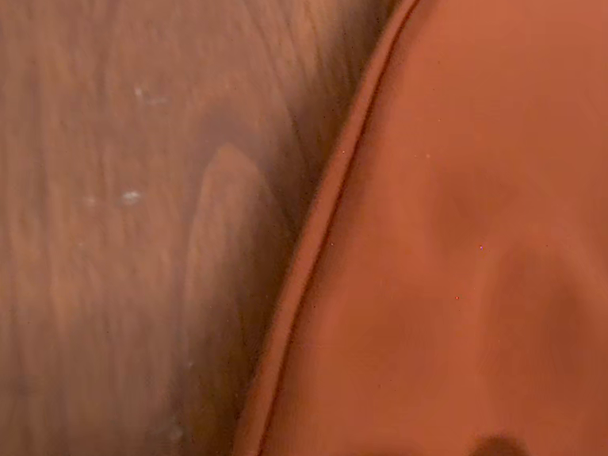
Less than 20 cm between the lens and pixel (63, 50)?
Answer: yes
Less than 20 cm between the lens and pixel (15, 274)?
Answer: yes
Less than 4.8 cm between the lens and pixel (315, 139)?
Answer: no
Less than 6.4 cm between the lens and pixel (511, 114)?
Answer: no
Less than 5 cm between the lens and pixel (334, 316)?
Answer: no
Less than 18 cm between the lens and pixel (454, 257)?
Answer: yes
